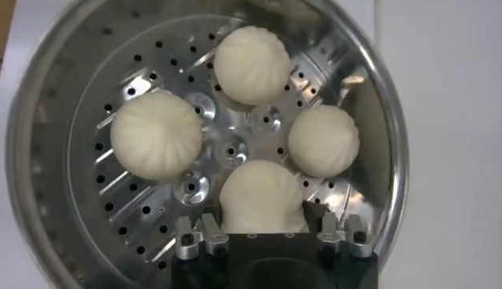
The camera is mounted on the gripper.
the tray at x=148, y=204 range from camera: 9.2 inches.
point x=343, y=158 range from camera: 10.1 inches.
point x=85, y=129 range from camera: 9.0 inches.
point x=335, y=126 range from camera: 10.0 inches.
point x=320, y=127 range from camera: 10.2 inches.
